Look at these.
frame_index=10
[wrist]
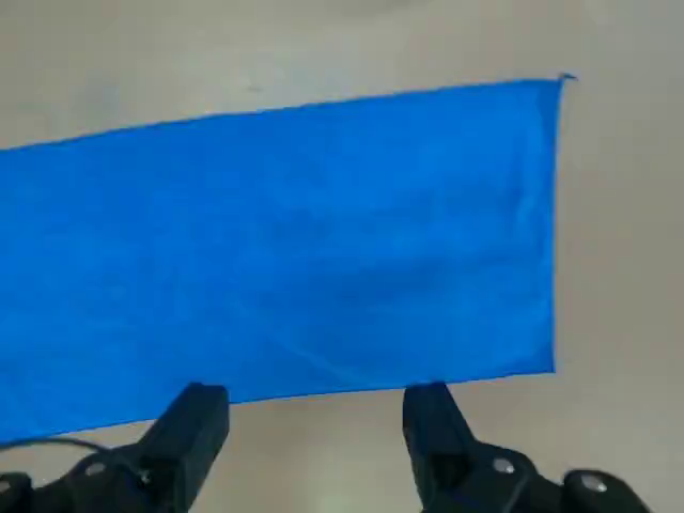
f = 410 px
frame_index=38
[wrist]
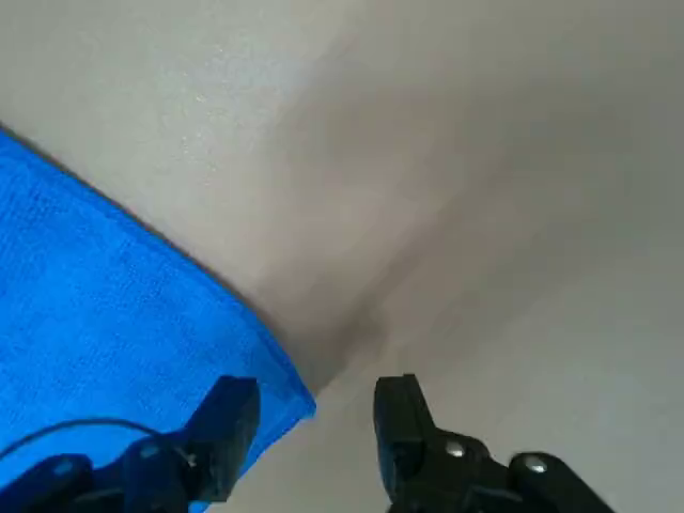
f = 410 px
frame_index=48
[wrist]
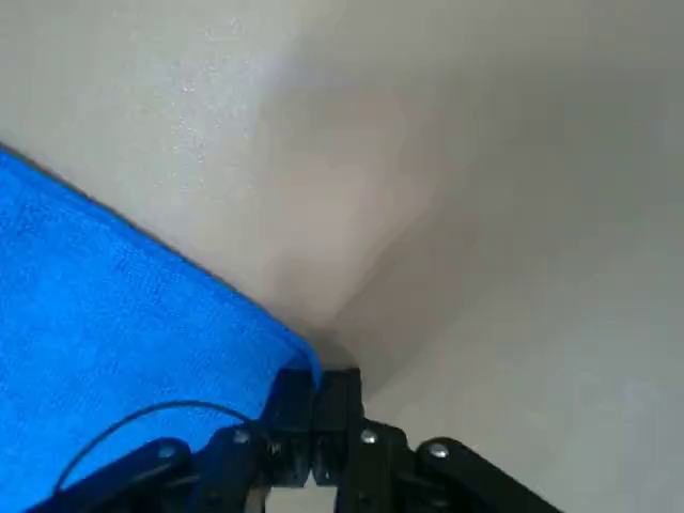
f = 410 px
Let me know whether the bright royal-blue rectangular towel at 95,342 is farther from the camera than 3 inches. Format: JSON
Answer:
{"value": true}
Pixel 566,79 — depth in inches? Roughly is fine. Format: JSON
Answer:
{"value_in": 5}
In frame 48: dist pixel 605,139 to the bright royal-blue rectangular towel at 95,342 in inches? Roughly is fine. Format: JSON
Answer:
{"value_in": 8}
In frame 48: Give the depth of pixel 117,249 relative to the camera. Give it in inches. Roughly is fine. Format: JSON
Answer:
{"value_in": 6}
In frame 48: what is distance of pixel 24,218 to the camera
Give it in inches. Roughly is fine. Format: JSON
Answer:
{"value_in": 6}
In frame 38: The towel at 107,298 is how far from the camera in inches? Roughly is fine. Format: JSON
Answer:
{"value_in": 6}
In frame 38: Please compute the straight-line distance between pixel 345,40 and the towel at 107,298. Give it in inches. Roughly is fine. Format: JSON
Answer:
{"value_in": 5}
